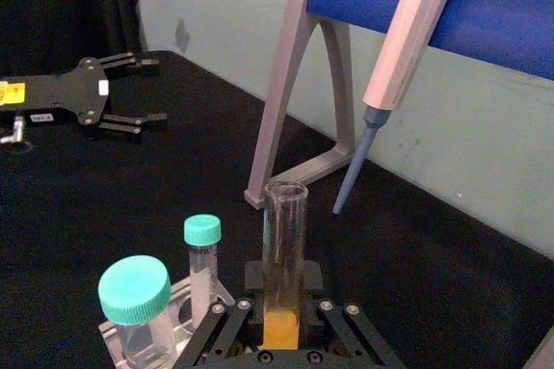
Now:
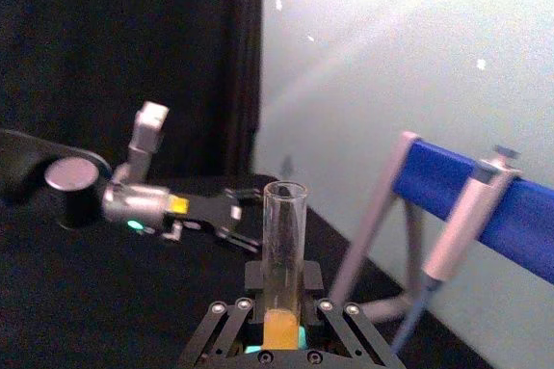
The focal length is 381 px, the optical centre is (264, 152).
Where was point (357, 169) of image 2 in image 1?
[262, 13]
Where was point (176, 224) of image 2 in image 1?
[18, 121]
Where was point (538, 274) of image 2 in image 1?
[517, 68]
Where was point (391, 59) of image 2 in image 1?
out of view
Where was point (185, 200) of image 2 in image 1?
[20, 85]
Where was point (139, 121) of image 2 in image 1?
out of view
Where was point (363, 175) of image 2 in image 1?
[270, 19]
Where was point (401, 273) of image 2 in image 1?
[331, 120]
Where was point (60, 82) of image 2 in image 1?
out of view
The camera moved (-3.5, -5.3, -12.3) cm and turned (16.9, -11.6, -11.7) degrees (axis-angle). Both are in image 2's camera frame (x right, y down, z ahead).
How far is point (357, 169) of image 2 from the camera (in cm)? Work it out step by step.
Match in image 1: (262, 13)
Lens distortion: small
With the camera's turn undone = (262, 13) rotated by (-16.9, 11.6, 11.7) degrees = (354, 139)
Disparity in y = 139 - 169 = -30 px
Pixels from centre = 139 - 152 = -13 px
Depth = (focal length * move down - pixels from centre * move ahead) / disparity = (381 * (-5.3) - (-13) * (-12.3)) / (-30) = (-2019.3 - 159.9) / (-30) = -2179.2 / (-30) = 72.6 cm
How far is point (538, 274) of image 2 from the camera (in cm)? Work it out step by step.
Match in image 1: (517, 68)
Lens distortion: small
With the camera's turn undone = (517, 68) rotated by (-16.9, 11.6, 11.7) degrees = (649, 248)
Disparity in x = 649 - 538 = 111 px
Pixels from centre = 649 - 264 = 385 px
Depth = (focal length * move right - pixels from centre * move ahead) / disparity = (381 * (-3.5) - 385 * (-12.3)) / 111 = (-1333.5 - (-4735.5)) / 111 = 3402 / 111 = 30.6 cm
